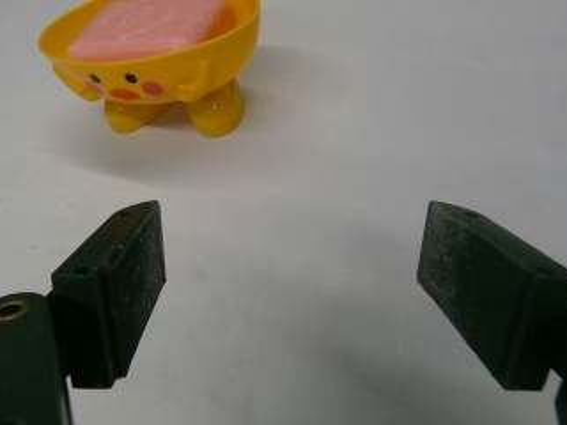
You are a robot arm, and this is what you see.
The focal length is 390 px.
Range to the pink block? Say it as you would aloud.
Answer: eighteen centimetres
Depth to the spot at pixel (x=61, y=45), please. Say it as you would aloud.
Answer: twenty-one centimetres
How far away from the viewer does the spot at pixel (x=155, y=61) sit? Say it as you would aloud.
Answer: sixteen centimetres
